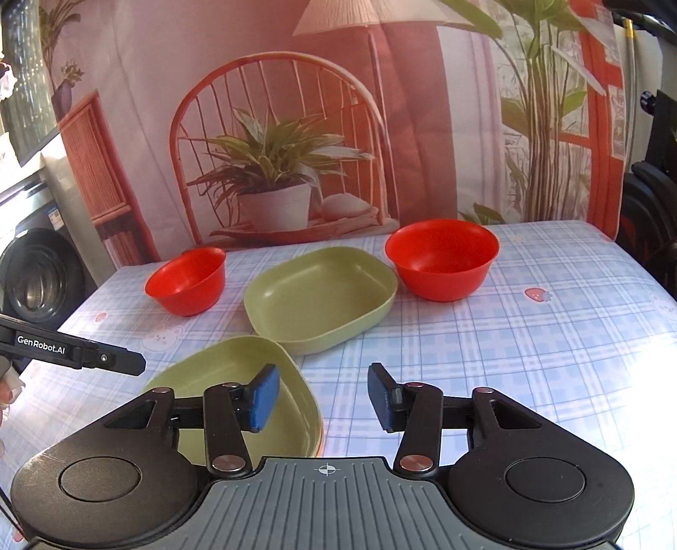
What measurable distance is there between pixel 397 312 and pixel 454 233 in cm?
11.7

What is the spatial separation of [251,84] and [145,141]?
0.849 ft

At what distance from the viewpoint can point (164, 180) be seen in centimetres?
57.3

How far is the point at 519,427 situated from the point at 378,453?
14.9 centimetres

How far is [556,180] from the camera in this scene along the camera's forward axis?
47.7 centimetres

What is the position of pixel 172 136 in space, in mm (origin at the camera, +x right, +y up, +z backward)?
(-318, 275, -518)

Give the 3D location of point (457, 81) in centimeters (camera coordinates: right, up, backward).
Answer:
(19.6, 31.7, -42.3)

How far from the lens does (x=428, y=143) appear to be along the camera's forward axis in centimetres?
49.8

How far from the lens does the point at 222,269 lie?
37.3 centimetres

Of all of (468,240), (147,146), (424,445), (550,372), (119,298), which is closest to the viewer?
(424,445)

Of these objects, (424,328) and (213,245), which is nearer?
(424,328)

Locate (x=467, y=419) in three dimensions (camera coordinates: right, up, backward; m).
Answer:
(0.038, -0.041, -0.080)

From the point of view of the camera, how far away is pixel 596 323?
23.3cm

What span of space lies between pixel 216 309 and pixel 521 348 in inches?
13.51

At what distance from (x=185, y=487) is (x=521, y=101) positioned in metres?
0.609

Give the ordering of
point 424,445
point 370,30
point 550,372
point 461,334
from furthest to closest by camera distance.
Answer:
point 370,30
point 461,334
point 550,372
point 424,445

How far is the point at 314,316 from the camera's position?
1.064ft

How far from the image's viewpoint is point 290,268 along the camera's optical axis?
375 mm

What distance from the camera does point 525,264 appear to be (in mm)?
337

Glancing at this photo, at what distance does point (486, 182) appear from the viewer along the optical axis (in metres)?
0.516

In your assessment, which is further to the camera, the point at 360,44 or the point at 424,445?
the point at 360,44

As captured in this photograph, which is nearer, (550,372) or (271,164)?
(550,372)

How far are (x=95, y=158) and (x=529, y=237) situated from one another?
34.05 inches
